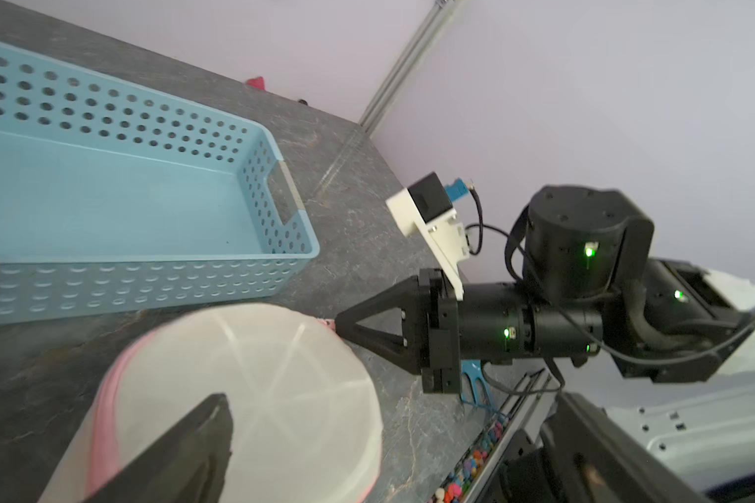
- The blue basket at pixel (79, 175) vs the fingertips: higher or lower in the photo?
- higher
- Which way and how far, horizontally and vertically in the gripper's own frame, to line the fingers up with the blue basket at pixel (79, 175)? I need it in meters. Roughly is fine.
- 0.31 m left, 0.02 m down
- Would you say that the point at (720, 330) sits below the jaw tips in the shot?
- no
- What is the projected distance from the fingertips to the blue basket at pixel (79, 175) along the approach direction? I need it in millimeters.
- 253 mm
